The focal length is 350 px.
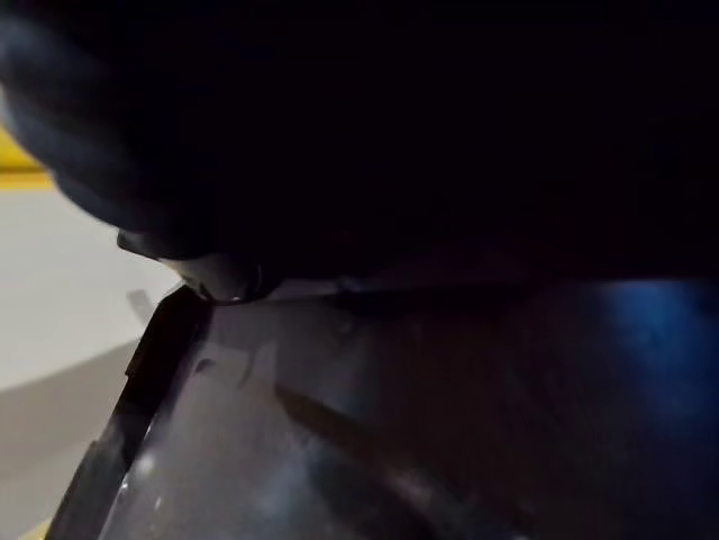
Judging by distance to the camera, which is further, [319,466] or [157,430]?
[157,430]

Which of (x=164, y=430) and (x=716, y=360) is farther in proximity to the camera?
(x=164, y=430)

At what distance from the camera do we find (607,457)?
0.072 meters

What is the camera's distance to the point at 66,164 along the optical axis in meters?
0.066

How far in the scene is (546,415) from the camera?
8.1 centimetres

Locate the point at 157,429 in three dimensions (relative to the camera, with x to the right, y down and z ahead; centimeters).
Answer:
(-7.4, 5.7, 14.3)

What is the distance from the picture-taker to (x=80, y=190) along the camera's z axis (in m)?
0.070

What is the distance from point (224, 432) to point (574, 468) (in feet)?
0.327

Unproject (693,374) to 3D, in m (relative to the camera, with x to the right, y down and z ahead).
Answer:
(0.070, 0.017, 0.070)

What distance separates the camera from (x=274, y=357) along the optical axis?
0.091 meters

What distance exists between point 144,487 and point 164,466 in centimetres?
1.8

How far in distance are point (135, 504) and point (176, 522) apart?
0.039 meters

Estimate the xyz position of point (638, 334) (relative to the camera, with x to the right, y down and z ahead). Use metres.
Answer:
(0.064, 0.010, 0.077)

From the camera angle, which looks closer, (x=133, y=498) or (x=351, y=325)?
(x=351, y=325)

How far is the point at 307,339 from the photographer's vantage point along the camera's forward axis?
92 millimetres

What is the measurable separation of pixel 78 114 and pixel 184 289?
0.076 meters

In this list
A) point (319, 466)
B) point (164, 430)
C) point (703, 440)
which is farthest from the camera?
point (164, 430)

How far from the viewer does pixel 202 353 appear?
118 mm

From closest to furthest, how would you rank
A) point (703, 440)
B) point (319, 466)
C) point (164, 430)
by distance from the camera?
point (703, 440) → point (319, 466) → point (164, 430)

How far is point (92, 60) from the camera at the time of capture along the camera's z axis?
47 millimetres

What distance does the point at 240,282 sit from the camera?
95 mm

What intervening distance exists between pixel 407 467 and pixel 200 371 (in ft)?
0.229
